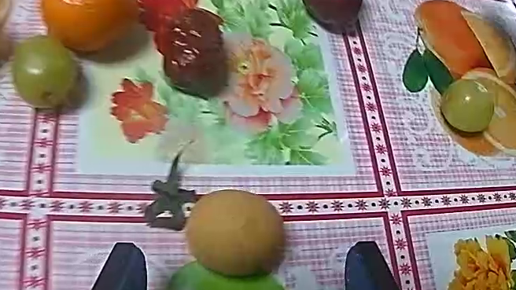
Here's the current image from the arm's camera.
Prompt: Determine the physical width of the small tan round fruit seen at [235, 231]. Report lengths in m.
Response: 0.029m

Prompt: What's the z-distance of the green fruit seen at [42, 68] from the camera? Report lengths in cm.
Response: 14.9cm

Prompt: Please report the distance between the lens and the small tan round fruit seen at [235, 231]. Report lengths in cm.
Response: 13.5cm

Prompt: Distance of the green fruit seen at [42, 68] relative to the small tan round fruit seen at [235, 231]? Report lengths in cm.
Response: 8.1cm

